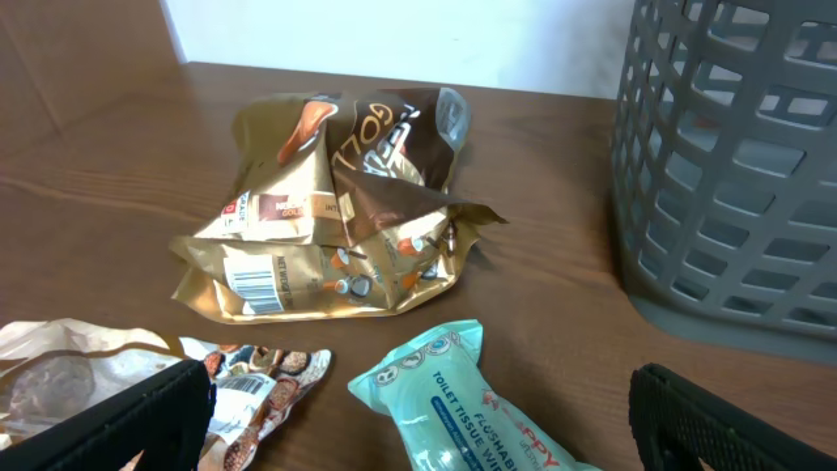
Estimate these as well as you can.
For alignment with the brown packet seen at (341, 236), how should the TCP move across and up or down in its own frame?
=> Move 0.048 metres to the left and 0.043 metres down.
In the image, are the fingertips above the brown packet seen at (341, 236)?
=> No.
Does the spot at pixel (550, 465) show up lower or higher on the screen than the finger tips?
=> In the image, the spot at pixel (550, 465) appears lower than the finger tips.
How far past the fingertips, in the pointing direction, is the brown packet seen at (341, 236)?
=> It's 0.165 metres.
